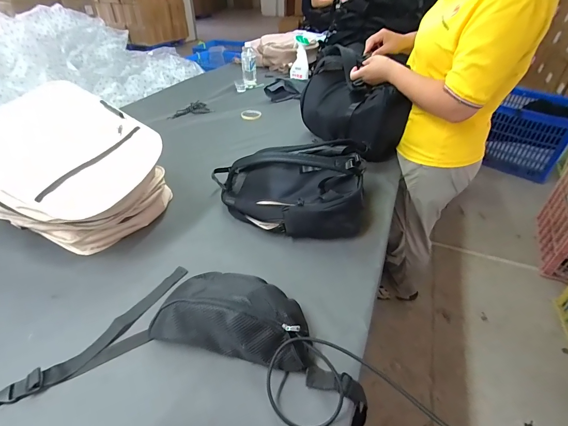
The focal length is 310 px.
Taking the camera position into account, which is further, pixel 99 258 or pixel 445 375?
pixel 445 375

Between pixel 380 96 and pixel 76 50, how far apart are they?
2.29 meters

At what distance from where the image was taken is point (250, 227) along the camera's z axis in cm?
76.2

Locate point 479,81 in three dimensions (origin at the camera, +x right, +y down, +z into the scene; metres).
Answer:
(0.482, -0.324, 0.755)

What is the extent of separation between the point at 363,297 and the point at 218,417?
32.5 cm

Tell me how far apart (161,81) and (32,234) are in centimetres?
137.5

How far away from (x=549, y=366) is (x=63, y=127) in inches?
73.22

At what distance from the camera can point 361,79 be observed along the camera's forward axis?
1.00m

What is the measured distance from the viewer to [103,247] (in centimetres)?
70.3

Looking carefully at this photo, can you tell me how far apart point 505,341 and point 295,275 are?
1.25 m

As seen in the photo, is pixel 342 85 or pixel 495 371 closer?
pixel 342 85

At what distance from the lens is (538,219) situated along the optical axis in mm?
2112

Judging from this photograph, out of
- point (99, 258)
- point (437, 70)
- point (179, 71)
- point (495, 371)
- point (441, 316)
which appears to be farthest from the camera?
point (179, 71)

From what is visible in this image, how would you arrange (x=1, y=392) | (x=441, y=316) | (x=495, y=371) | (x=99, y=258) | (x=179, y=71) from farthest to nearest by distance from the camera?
(x=179, y=71), (x=441, y=316), (x=495, y=371), (x=99, y=258), (x=1, y=392)

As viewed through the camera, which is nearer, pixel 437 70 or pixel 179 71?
pixel 437 70

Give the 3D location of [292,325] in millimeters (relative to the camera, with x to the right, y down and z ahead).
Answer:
(13, 177, 481)

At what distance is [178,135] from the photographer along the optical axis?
1292 millimetres

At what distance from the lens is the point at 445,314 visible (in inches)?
58.39

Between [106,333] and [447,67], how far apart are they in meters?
1.03

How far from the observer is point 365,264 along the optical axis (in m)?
0.66

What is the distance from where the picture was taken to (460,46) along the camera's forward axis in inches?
31.15

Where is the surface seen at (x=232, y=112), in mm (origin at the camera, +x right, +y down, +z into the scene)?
(-246, -483, 1470)

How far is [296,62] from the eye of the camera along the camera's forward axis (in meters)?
1.72
